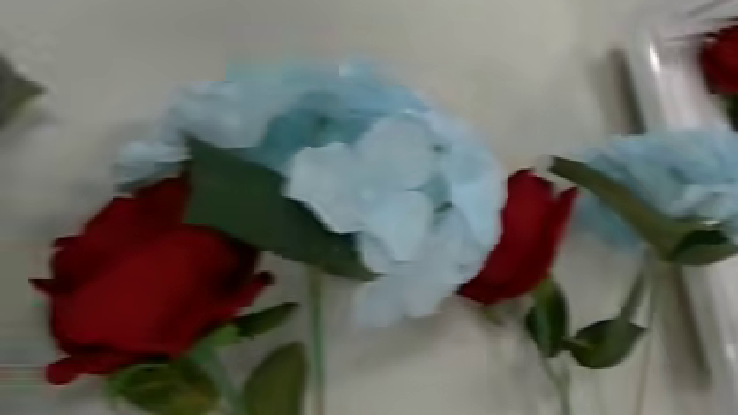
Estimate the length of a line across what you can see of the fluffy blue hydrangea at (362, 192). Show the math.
True size ≈ 15.7 cm
Edge pixels: (185, 88), (483, 264)
Apparent size = √((483 − 185)² + (264 − 88)²) = 346 px
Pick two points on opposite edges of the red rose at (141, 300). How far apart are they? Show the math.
True size ≈ 5.8 cm
Edge pixels: (87, 224), (179, 354)
Apparent size = √((179 − 87)² + (354 − 224)²) = 159 px
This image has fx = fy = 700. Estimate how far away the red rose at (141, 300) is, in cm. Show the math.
Distance from the camera = focal length × true size / apparent size = 700 × 5.8 / 159 = 25.5 cm
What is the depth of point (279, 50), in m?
0.372
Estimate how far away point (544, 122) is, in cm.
51.1
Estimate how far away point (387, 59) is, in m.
0.421
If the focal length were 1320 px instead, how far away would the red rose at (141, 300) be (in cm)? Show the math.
Distance from the camera = focal length × true size / apparent size = 1320 × 5.8 / 159 = 48.2 cm
